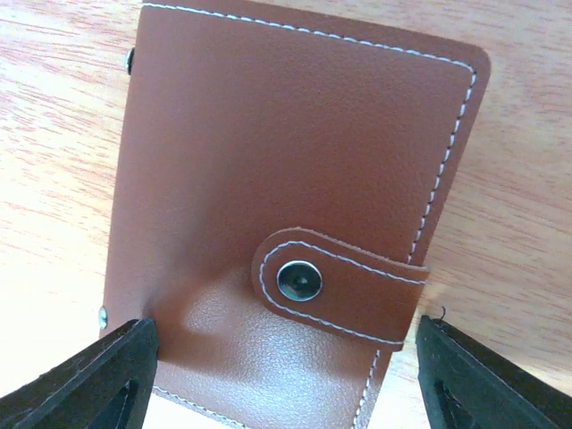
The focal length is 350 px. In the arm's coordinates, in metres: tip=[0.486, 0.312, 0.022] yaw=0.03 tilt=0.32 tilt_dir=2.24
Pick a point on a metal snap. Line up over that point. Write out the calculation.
Metal snap: at (298, 279)
Where the gripper would land: (285, 336)
Gap right in the picture ~ 0.006 m
Gap up in the picture ~ 0.023 m
Picture right, in the arm's axes = (cos(yaw), sin(yaw)) = (cos(0.03), sin(0.03)) = (1.000, 0.030)
Picture up, in the arm's axes = (-sin(yaw), cos(yaw)) = (-0.030, 1.000)
Move = gap right * picture right + gap up * picture up = 0.006 * (1.000, 0.030) + 0.023 * (-0.030, 1.000) = (0.005, 0.023) m
Goal = tip + move = (0.486, 0.312) + (0.005, 0.023) = (0.491, 0.335) m
Length of the move = sqrt(0.005**2 + 0.023**2) = 0.024 m
Lined up before the move (within 0.02 m)? 0.024 >= 0.02, so no
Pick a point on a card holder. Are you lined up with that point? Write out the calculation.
Card holder: at (295, 138)
Where the gripper would land: (285, 336)
Gap right in the picture ~ 0.005 m
Gap up in the picture ~ 0.053 m
Picture right, in the arm's axes = (cos(yaw), sin(yaw)) = (cos(0.03), sin(0.03)) = (1.000, 0.030)
Picture up, in the arm's axes = (-sin(yaw), cos(yaw)) = (-0.030, 1.000)
Move = gap right * picture right + gap up * picture up = 0.005 * (1.000, 0.030) + 0.053 * (-0.030, 1.000) = (0.003, 0.053) m
Goal = tip + move = (0.486, 0.312) + (0.003, 0.053) = (0.489, 0.365) m
Length of the move = sqrt(0.003**2 + 0.053**2) = 0.053 m
Lined up (within 0.02 m)? 0.053 >= 0.02, so no
